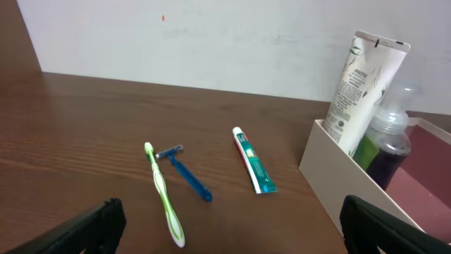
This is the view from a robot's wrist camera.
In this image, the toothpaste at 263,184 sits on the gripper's right.
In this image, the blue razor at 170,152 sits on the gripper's left.
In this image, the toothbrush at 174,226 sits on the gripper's left.
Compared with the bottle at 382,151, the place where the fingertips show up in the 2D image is lower.
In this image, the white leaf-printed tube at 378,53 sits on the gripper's right.
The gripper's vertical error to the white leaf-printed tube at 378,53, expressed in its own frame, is 4 centimetres up.
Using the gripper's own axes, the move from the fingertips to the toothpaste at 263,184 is 5 centimetres right, 14 centimetres down and 18 centimetres forward.
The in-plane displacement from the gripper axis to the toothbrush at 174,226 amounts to 6 centimetres left and 14 centimetres down.
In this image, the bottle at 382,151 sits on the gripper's right.
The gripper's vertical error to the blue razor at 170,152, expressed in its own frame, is 13 centimetres down.
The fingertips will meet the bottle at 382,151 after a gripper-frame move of 19 centimetres right, 7 centimetres down and 16 centimetres forward.
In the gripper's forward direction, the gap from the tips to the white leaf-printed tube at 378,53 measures 19 centimetres.
